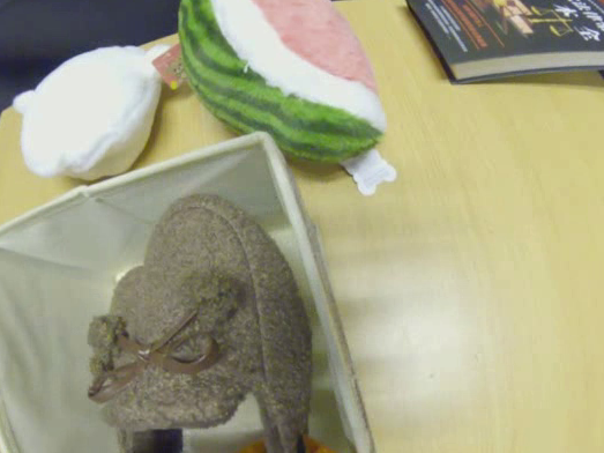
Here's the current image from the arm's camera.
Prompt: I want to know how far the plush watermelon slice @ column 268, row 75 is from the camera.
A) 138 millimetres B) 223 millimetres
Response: B)

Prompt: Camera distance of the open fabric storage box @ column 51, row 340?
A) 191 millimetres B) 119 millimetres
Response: A)

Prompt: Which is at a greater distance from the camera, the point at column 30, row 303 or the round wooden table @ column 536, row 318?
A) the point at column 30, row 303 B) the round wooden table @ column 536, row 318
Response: B)

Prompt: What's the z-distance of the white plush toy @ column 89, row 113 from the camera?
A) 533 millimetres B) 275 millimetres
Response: B)

